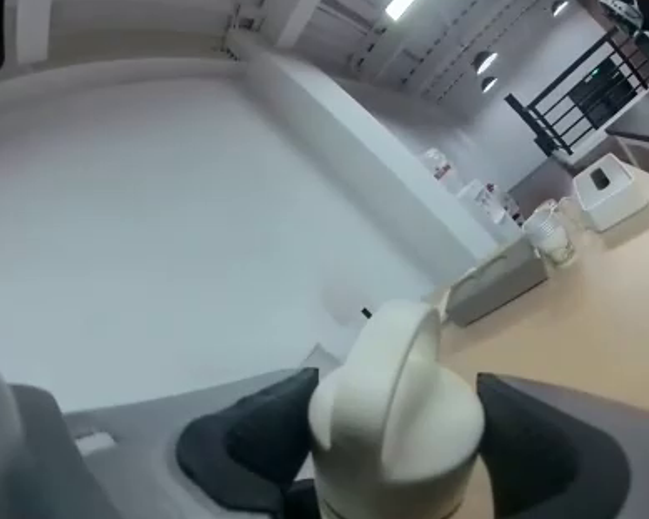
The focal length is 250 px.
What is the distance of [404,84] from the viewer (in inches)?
148.93

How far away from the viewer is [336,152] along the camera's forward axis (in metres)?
1.42

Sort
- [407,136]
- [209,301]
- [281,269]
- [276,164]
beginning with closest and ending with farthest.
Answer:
[209,301] < [281,269] < [276,164] < [407,136]

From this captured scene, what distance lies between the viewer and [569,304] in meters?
0.28

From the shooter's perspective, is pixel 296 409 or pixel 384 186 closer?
pixel 296 409

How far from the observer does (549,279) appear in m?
0.36

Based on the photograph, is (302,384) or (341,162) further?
(341,162)

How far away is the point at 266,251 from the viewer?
37.79 inches

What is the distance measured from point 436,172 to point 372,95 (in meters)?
1.77

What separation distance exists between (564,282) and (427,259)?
1074 mm

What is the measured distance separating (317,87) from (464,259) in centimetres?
142.2

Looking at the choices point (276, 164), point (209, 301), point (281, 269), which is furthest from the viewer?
point (276, 164)

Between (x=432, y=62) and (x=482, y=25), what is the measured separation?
3.874 ft

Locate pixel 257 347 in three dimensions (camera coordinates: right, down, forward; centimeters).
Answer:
(-20.5, 26.2, 75.7)

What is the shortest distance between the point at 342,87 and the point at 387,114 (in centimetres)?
68.0

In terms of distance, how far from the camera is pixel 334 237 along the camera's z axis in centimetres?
116.7

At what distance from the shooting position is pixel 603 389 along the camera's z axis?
0.494 feet

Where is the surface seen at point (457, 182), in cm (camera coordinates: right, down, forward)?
(104.3, -62.4, 176.7)

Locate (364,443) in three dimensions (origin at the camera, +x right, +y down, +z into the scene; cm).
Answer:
(0.9, 5.2, 6.2)

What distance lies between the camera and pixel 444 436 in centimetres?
6.3

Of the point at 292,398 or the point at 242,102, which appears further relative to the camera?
the point at 242,102

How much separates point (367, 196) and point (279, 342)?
974 mm

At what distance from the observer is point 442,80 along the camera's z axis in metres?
4.05
